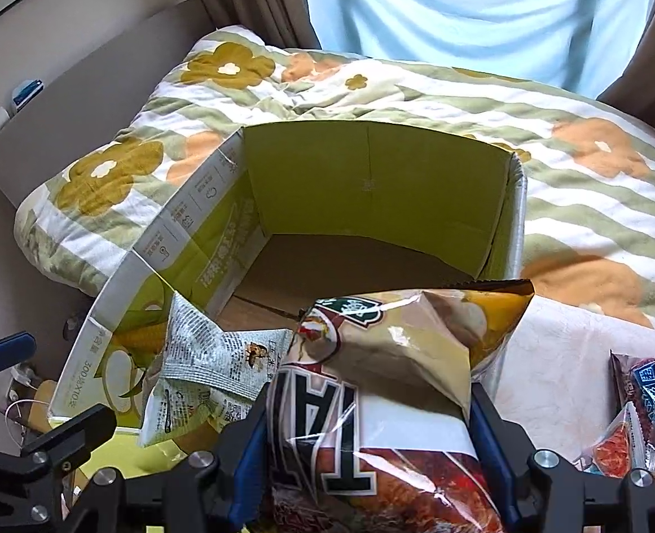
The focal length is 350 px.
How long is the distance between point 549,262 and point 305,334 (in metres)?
0.516

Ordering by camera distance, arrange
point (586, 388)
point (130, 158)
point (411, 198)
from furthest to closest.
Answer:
point (130, 158) > point (411, 198) > point (586, 388)

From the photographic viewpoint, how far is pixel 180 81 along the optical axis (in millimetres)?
924

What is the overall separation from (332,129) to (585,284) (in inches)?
18.20

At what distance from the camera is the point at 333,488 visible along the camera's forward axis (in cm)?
7.8

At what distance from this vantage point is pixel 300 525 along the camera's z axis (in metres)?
0.083

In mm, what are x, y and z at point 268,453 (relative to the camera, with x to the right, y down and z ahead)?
(-19, 55, 92)

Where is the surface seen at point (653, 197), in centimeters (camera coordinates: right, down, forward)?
(73.0, -19.0, 51.8)

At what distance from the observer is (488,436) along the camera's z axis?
0.082 metres

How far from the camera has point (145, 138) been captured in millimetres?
822

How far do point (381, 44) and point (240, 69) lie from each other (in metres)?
0.585

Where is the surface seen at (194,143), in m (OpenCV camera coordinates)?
(-0.344, -0.319, 0.805)

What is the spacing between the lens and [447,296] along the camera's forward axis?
11.0 centimetres

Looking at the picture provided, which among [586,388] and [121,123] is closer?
[586,388]

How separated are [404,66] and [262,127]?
0.837 metres

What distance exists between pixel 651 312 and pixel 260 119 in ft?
3.209

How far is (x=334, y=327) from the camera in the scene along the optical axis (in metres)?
0.106

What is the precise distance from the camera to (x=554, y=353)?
0.788 feet

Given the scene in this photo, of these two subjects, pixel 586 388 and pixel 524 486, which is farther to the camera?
pixel 586 388

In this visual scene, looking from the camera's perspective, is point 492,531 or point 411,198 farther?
point 411,198

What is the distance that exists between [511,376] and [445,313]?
184 mm

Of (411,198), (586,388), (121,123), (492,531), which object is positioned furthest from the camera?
(121,123)

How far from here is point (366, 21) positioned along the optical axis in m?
1.122
